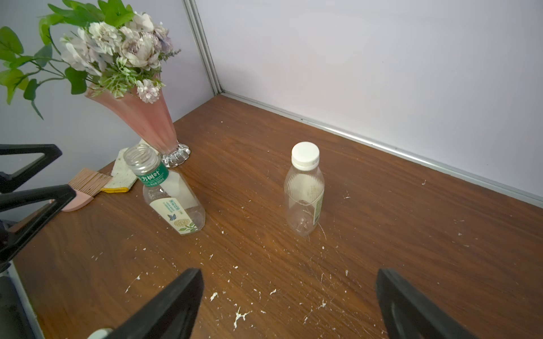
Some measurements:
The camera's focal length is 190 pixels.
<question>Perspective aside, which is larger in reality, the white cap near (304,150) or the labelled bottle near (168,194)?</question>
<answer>The labelled bottle.</answer>
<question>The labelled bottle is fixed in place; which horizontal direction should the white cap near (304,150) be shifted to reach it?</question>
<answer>Left.</answer>
